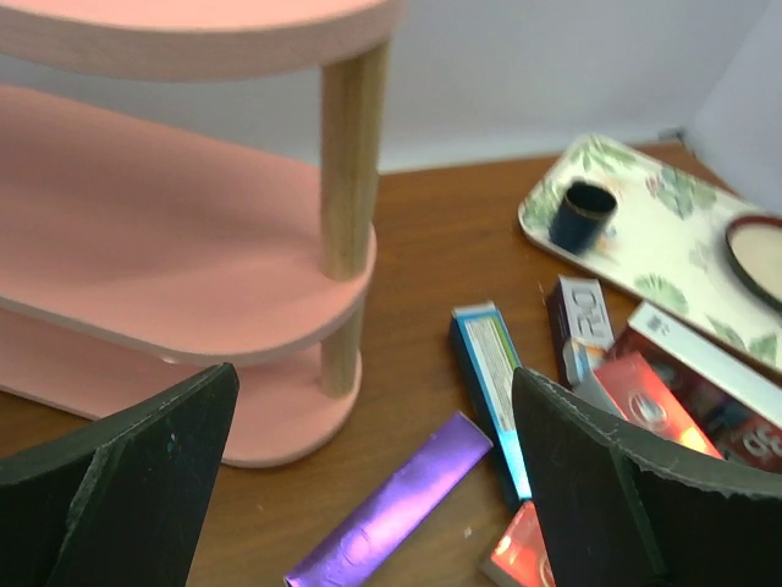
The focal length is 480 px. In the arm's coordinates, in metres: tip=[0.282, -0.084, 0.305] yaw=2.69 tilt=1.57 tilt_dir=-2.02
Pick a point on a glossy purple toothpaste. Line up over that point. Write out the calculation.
Glossy purple toothpaste: at (343, 561)
Where the gripper would land: (347, 565)
Offset right in the picture ≈ -0.003 m
Offset up in the picture ≈ 0.002 m
Picture right, in the arm's axes = (cos(yaw), sin(yaw)) = (cos(2.69), sin(2.69)) = (-0.900, 0.436)
Picture up, in the arm's axes = (-sin(yaw), cos(yaw)) = (-0.436, -0.900)
Move = offset right · picture right + offset up · picture up = -0.003 · (-0.900, 0.436) + 0.002 · (-0.436, -0.900) = (0.002, -0.003) m
New position = tip + move = (0.282, -0.084) + (0.002, -0.003) = (0.284, -0.087) m
Distance to move = √(0.002² + (-0.003)²) = 0.004 m
Lined up before moving (within 0.02 m)? 0.004 < 0.02, so yes
